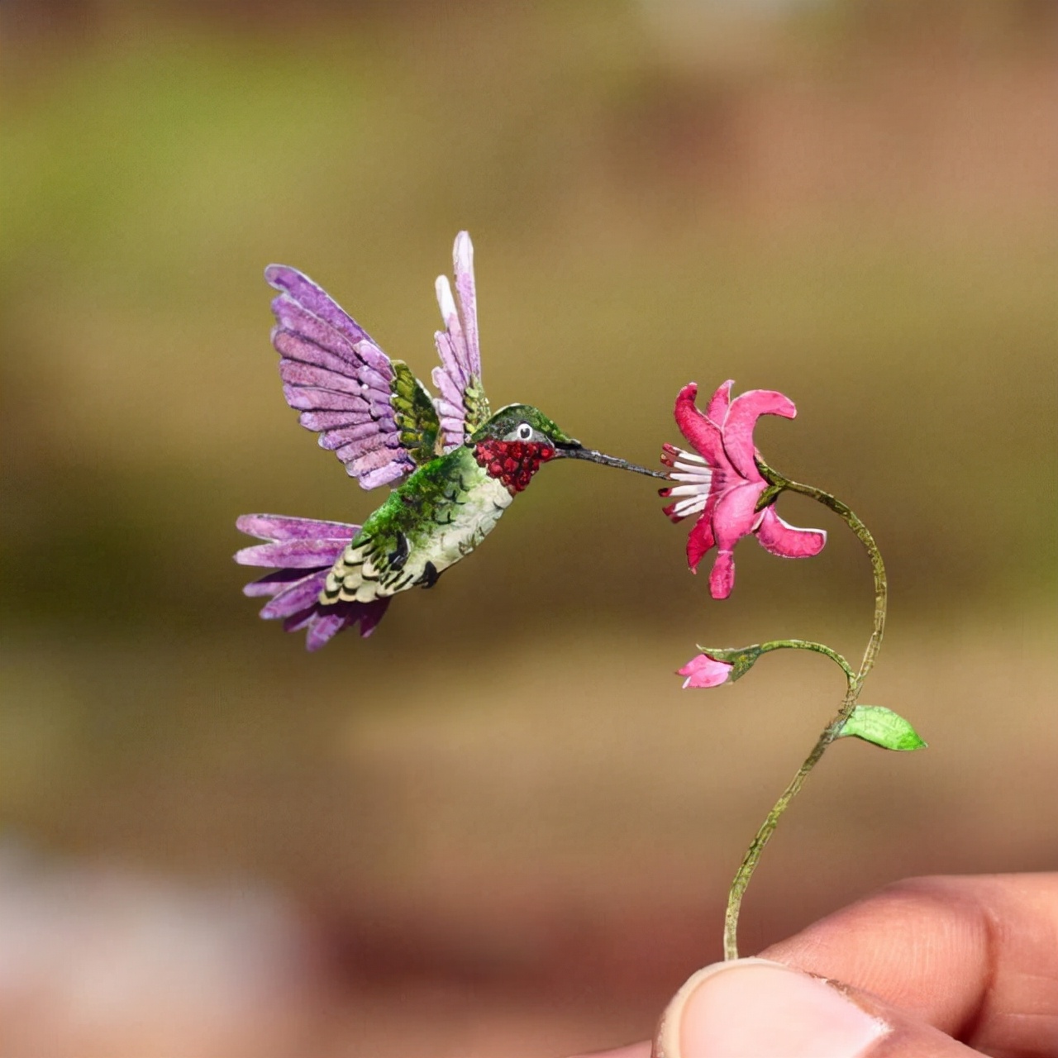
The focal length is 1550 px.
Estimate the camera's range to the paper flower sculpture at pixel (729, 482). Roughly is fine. Roughly 131 millimetres from the viewpoint.
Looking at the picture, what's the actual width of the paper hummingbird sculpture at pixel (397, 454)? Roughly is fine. I'd put it at 38 millimetres.
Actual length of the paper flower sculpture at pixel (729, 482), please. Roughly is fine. About 17 millimetres, I think.
